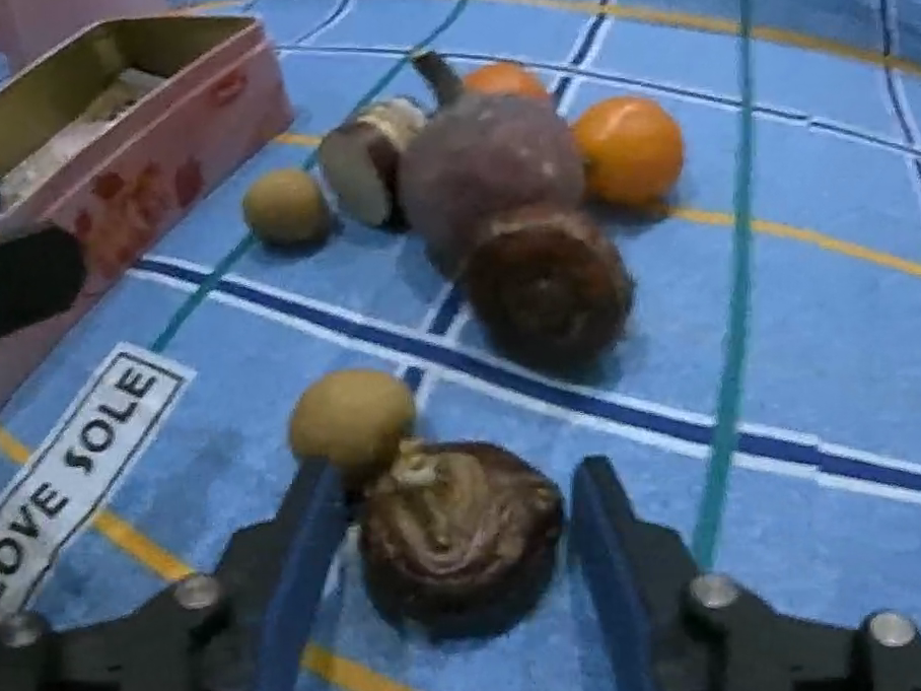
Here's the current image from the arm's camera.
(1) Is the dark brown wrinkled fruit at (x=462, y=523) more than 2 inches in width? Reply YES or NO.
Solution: NO
